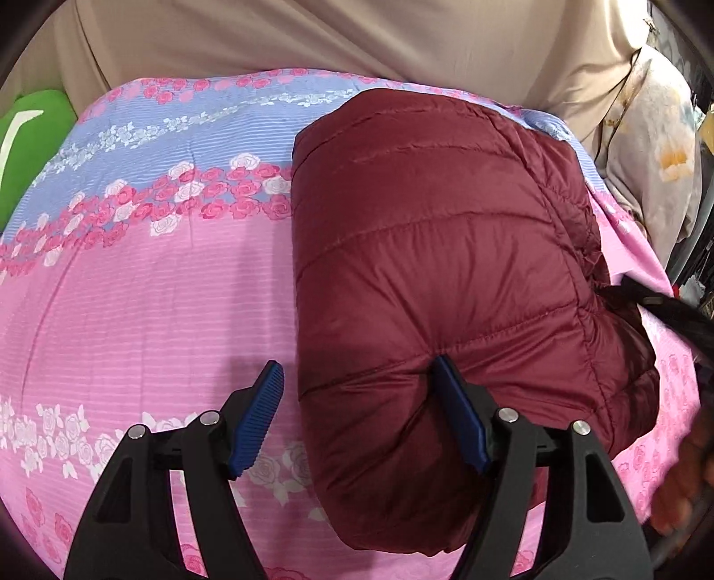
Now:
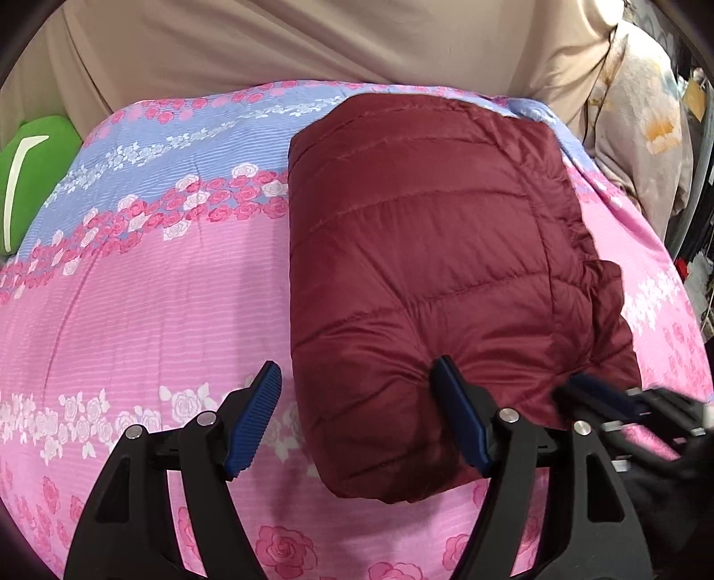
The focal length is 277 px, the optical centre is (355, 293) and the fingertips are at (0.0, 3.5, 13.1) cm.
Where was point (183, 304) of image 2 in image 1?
[168, 315]
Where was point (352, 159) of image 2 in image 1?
[371, 163]
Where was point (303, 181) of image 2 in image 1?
[313, 184]
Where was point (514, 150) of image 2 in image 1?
[539, 169]
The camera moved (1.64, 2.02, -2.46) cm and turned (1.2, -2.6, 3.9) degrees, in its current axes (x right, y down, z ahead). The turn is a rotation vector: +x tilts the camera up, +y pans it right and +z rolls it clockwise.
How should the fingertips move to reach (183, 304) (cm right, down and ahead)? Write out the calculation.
Match in image 1: (168, 315)
Lens distortion: too large to triangulate
Depth by eye ≈ 20.2 cm
Right of the camera ≈ -14.7 cm
Down from the camera ≈ 0.9 cm
Offset = (right, down, depth) − fingertips = (-14.7, 0.9, 20.2) − (0.0, 3.5, 13.1) = (-14.7, -2.6, 7.1) cm
Between the fingers? no
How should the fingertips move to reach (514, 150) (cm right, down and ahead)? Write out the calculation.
Match in image 1: (539, 169)
Lens distortion: too large to triangulate
Depth by eye ≈ 17.6 cm
Right of the camera ≈ 13.0 cm
Down from the camera ≈ -11.7 cm
Offset = (right, down, depth) − fingertips = (13.0, -11.7, 17.6) − (0.0, 3.5, 13.1) = (13.0, -15.2, 4.5) cm
Between the fingers? no
